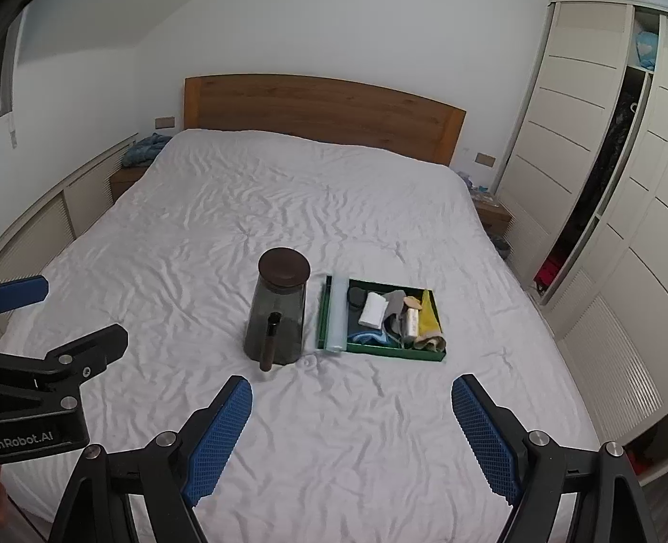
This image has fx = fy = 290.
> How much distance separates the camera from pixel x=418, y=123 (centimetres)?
approximately 155.1 cm
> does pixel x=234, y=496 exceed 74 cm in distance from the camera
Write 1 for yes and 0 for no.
0
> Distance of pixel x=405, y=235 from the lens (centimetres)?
approximately 98.8 cm
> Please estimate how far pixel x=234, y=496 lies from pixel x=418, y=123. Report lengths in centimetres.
approximately 183.1 cm
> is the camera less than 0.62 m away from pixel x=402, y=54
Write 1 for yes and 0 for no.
0
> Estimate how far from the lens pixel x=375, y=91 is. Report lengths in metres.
approximately 1.441 m
